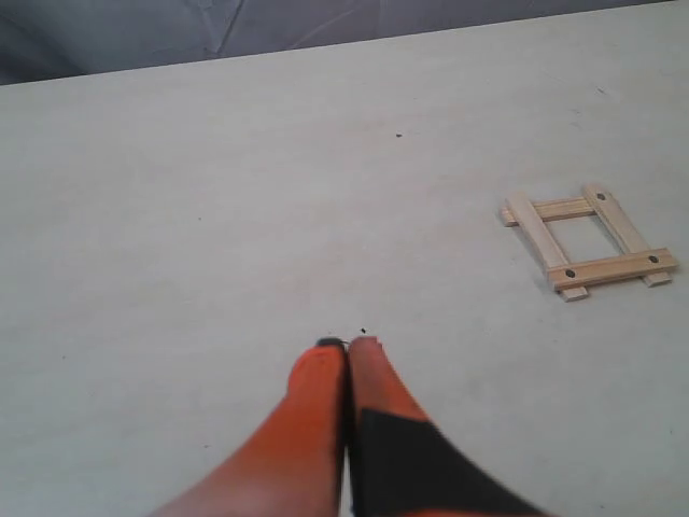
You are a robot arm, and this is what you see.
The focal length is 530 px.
The camera sees the spot at pixel (230,250) at a depth of 44.1 cm.
The camera sees the spot at pixel (309,435) at a depth of 7.7 cm.
The camera sees the spot at pixel (314,145) at a depth of 53.5 cm.
The camera sees the spot at pixel (205,182) at a depth of 49.4 cm.
The camera sees the spot at pixel (355,56) at a depth of 65.2 cm.
